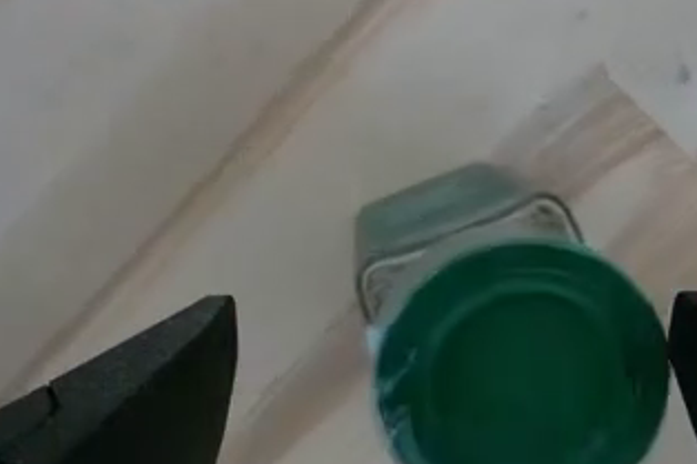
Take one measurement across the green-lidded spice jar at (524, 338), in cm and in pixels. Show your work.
Physical size ≈ 4.2 cm
Edges: (372, 364), (658, 316)
Size in pixels = √((658 − 372)² + (364 − 316)²) = 290 px
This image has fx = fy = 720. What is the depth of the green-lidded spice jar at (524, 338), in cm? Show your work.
Distance from the camera = focal length × physical size / size in pixels = 720 × 4.2 / 290 = 10.4 cm
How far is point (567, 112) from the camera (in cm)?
20.6
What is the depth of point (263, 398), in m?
0.213
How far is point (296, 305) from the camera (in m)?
0.210
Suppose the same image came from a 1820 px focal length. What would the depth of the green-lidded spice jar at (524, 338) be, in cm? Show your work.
Distance from the camera = focal length × physical size / size in pixels = 1820 × 4.2 / 290 = 26.4 cm
